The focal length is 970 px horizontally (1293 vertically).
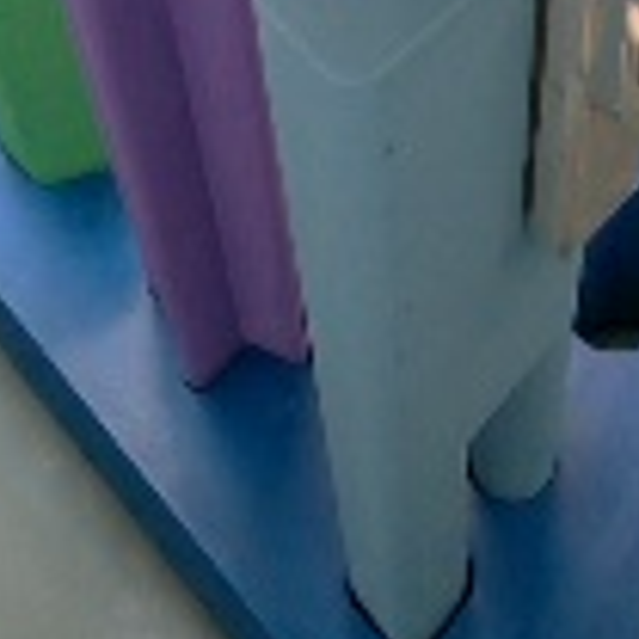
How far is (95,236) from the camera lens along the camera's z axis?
0.837 ft

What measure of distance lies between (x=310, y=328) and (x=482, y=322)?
0.028 meters

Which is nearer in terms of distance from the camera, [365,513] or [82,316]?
[365,513]

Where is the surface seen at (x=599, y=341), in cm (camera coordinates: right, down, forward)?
(8.8, 0.5, 29.5)

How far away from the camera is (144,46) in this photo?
6.93 inches

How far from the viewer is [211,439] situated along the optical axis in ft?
0.739

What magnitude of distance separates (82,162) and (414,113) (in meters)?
0.161

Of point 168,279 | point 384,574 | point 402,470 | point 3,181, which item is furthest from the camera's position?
point 3,181

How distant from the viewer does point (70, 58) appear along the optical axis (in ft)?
0.797

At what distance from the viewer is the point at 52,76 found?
24.5 centimetres

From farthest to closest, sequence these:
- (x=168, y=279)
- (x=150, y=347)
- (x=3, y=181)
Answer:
(x=3, y=181) > (x=150, y=347) > (x=168, y=279)

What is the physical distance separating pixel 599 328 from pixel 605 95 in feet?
0.573

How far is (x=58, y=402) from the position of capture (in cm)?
26.5

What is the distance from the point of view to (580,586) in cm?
21.0

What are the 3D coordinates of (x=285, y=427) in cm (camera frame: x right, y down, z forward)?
(-0.7, 1.8, 22.3)

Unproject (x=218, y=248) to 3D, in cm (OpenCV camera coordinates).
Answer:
(-2.1, -1.1, 21.3)

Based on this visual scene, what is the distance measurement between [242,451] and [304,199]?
3.74 inches

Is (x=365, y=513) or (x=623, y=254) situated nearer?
(x=365, y=513)

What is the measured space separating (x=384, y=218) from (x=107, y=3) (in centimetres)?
6.7

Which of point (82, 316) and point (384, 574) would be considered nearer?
point (384, 574)

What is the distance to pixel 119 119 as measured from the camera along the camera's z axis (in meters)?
0.183

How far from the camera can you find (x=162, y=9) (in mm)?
174

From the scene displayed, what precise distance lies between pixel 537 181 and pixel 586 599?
0.096m
